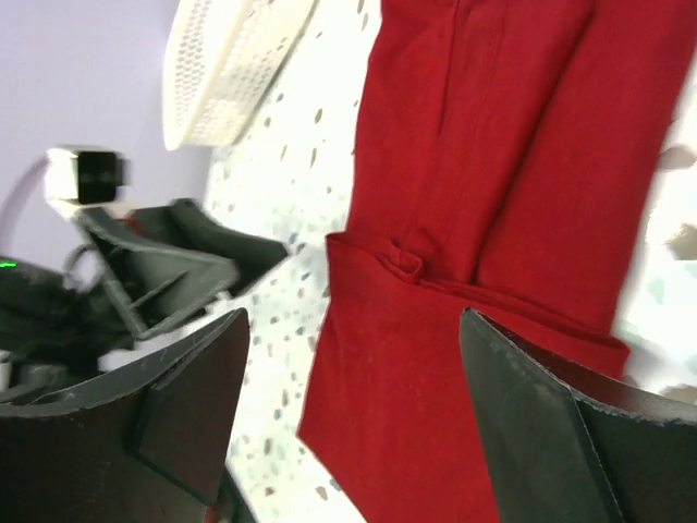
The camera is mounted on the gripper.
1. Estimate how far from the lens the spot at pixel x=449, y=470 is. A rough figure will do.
10 inches
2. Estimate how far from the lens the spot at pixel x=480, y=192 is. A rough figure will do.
10 inches
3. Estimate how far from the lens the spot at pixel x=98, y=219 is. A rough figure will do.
12 inches
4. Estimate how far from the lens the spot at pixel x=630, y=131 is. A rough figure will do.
8 inches
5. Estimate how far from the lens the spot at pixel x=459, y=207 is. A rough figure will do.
11 inches
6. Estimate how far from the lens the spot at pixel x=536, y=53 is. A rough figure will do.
9 inches
